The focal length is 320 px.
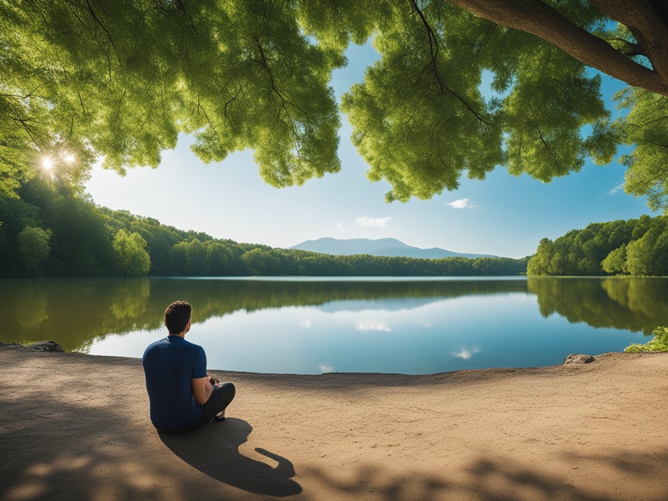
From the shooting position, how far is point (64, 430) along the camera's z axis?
10.1 feet

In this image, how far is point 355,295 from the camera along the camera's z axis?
1215 inches

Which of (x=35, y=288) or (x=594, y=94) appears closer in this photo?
(x=594, y=94)

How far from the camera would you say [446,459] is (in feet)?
8.87

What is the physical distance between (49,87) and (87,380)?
5.04 meters

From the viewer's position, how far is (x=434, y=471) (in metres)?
2.50

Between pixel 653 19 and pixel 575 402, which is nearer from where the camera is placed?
pixel 653 19

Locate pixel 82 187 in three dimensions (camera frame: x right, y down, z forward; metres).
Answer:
(-5.74, -1.44, 7.14)

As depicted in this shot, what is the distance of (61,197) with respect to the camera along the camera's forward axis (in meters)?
53.3

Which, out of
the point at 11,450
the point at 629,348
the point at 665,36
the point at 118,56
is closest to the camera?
the point at 11,450

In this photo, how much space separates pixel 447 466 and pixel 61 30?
24.3 feet

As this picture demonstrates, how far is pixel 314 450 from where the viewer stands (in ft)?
9.52

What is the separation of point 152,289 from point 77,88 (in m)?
30.3

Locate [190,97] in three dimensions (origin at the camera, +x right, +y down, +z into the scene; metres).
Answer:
(-2.85, -3.03, 6.26)

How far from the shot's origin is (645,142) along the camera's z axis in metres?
8.86

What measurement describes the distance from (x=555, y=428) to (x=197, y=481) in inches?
134

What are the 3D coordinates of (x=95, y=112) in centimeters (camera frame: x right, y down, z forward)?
(-456, -264, 597)

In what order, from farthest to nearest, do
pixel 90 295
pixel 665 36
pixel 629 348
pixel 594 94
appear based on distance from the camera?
1. pixel 90 295
2. pixel 629 348
3. pixel 594 94
4. pixel 665 36

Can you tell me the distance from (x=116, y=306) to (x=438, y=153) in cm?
1898

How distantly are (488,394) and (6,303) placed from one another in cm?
2350

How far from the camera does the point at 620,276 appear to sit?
69.0m

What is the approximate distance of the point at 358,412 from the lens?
3945 millimetres

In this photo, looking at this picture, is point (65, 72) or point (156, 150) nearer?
point (65, 72)
